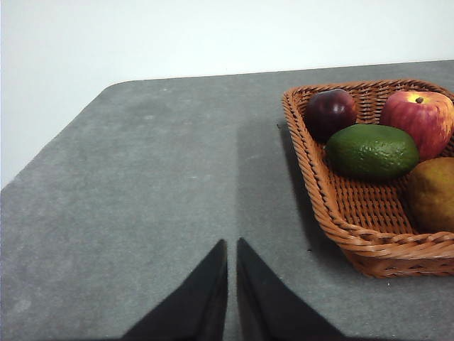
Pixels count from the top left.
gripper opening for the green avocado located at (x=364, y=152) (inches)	2.1
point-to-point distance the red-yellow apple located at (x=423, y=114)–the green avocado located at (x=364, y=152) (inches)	3.0
